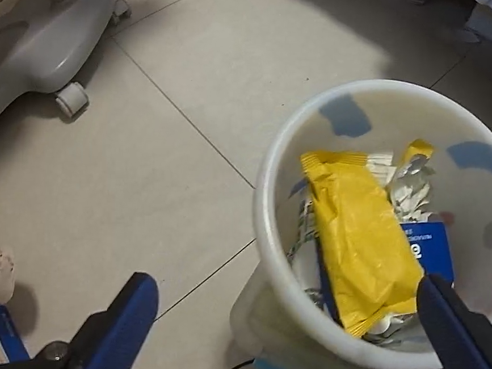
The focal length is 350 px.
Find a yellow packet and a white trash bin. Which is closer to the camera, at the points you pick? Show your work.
Yellow packet: pixel (374, 271), depth: about 19.1 cm
White trash bin: pixel (478, 192), depth: about 24.1 cm
Comparison: 19.1 < 24.1
Closer: yellow packet
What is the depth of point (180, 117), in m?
0.58
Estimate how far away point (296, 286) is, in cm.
16.2
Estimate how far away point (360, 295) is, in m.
0.19
